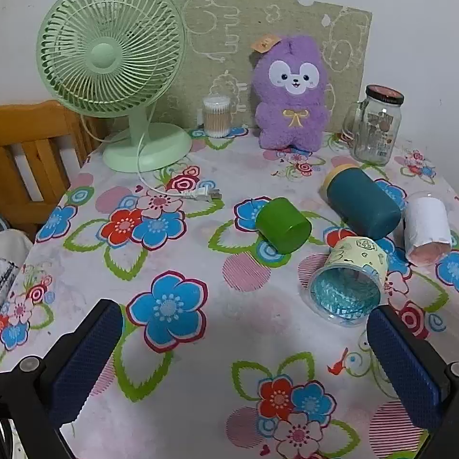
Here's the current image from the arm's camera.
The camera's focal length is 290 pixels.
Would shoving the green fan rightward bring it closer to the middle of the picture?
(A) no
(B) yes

(B)

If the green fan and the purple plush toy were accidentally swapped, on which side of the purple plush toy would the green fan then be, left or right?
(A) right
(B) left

(A)

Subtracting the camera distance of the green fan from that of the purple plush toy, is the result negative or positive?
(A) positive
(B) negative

(A)

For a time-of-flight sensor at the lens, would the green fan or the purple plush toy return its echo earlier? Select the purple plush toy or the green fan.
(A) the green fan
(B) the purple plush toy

(A)

